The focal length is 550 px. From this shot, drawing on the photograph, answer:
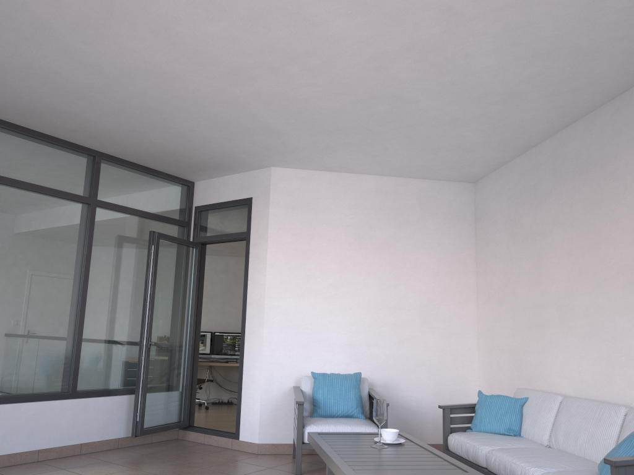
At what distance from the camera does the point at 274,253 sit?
5676mm

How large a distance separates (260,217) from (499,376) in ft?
9.46

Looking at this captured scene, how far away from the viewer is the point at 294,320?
5591 millimetres

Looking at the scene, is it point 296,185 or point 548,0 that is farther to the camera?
point 296,185

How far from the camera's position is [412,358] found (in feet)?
18.8

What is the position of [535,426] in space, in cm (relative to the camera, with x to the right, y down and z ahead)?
(167, 144, 418)

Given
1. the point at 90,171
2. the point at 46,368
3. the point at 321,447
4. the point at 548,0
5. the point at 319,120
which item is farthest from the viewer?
the point at 90,171

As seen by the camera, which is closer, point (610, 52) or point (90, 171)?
point (610, 52)

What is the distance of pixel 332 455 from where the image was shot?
122 inches

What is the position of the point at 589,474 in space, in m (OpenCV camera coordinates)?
(1.53, 1.34, 3.09)

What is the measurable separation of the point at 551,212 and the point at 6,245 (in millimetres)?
4678

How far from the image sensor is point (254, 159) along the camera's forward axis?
5619mm

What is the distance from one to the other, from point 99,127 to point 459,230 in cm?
381

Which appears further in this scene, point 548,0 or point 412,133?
point 412,133

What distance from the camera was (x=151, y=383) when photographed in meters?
5.50

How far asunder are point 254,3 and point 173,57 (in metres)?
0.86

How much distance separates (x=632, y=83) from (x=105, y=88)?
3739 mm

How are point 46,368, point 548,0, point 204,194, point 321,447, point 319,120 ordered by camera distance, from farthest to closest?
point 204,194 > point 46,368 > point 319,120 > point 321,447 > point 548,0

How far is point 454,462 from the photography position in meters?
3.01

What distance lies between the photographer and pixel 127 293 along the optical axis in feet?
18.6

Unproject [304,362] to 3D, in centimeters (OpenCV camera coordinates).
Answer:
(-12, 126, 554)

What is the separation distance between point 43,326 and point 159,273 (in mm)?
1205

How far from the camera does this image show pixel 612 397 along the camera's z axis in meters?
3.82
